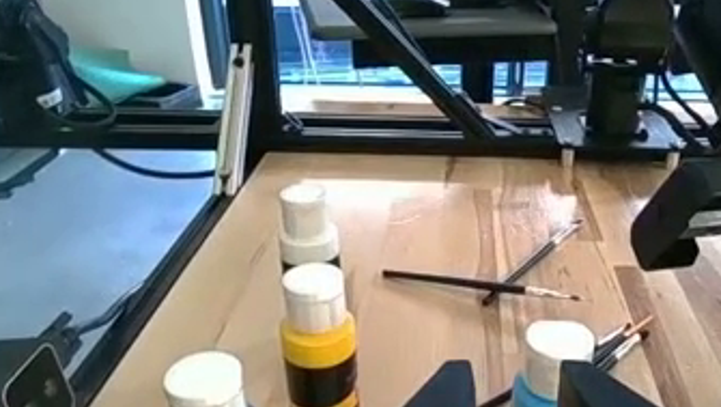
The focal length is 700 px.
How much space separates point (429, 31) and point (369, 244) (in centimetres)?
54.0

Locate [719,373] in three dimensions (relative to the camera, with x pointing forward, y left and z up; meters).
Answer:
(0.383, -0.215, -0.101)

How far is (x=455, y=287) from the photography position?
488 millimetres

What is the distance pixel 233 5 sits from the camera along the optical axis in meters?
0.69

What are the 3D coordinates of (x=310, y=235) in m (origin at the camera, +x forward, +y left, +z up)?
(0.392, 0.026, -0.018)

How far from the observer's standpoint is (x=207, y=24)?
12.321 ft

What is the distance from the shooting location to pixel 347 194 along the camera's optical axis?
2.094ft

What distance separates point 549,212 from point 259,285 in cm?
25.6

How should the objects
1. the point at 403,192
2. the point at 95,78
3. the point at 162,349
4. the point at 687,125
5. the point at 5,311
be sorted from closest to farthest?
the point at 162,349, the point at 403,192, the point at 687,125, the point at 5,311, the point at 95,78

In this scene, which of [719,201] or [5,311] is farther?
[5,311]

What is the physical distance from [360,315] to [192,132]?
0.37m

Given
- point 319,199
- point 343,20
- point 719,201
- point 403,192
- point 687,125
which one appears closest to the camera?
point 719,201

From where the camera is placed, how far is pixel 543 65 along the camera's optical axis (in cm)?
106.1

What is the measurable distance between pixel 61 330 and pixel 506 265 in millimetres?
294

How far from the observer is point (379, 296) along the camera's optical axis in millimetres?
481

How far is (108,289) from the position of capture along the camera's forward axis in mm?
2161

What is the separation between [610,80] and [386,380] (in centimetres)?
42.3

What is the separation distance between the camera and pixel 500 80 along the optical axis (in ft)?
3.54

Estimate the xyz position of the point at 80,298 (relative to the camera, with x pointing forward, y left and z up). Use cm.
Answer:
(211.6, 79.7, -28.0)

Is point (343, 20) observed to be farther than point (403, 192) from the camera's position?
Yes

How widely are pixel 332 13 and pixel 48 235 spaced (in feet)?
6.22

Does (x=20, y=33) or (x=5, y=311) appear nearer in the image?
(x=20, y=33)

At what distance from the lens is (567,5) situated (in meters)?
0.98
